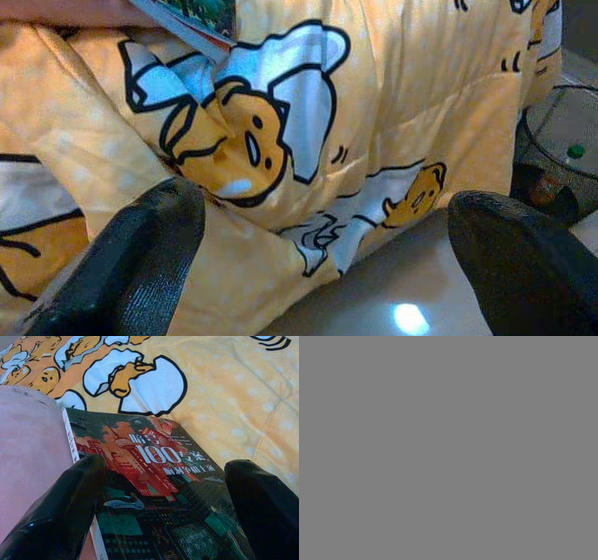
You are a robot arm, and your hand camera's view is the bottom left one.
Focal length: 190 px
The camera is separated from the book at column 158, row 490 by 13.8 cm.
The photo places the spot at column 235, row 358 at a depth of 27.2 cm.
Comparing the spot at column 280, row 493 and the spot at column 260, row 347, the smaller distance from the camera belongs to the spot at column 280, row 493.
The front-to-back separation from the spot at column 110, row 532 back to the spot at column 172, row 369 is 20.3 cm.
